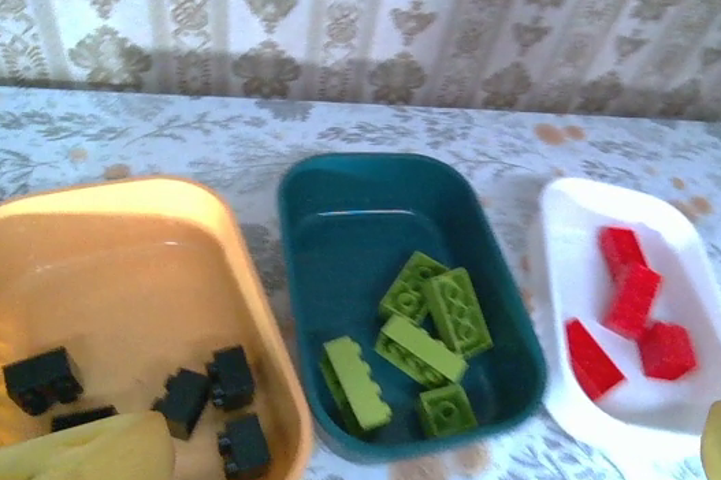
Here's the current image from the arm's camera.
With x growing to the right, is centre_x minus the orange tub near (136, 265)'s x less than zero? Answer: no
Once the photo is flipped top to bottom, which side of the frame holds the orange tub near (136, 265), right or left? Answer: left
